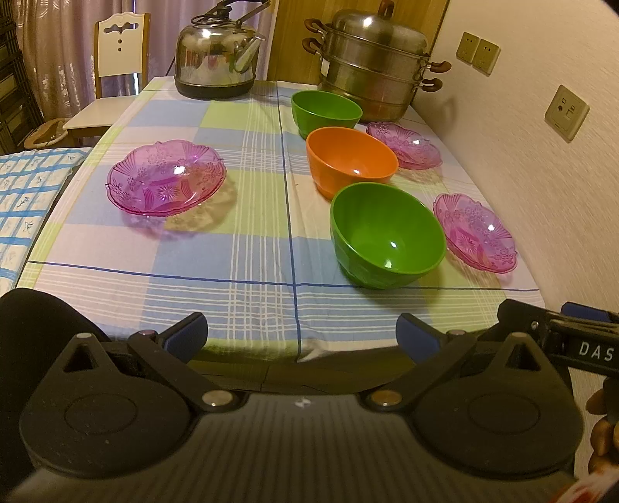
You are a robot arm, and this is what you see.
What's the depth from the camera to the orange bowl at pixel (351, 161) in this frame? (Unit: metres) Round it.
Seen from the camera, the orange bowl at pixel (351, 161) lies at a depth of 0.49 metres.

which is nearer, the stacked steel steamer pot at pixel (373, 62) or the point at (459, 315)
The nearer to the camera, of the stacked steel steamer pot at pixel (373, 62) and the point at (459, 315), is the point at (459, 315).

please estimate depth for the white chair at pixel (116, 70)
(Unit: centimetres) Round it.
The depth of the white chair at pixel (116, 70) is 121 centimetres.

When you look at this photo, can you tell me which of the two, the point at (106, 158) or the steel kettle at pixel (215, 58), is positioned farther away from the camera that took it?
Measured from the camera, the farther of the point at (106, 158) and the steel kettle at pixel (215, 58) is the steel kettle at pixel (215, 58).

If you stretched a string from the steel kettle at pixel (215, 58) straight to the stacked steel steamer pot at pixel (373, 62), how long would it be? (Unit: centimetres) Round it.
A string stretched from the steel kettle at pixel (215, 58) to the stacked steel steamer pot at pixel (373, 62) would measure 37 centimetres.

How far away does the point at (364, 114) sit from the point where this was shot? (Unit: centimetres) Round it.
From the lens, the point at (364, 114) is about 65 centimetres away.

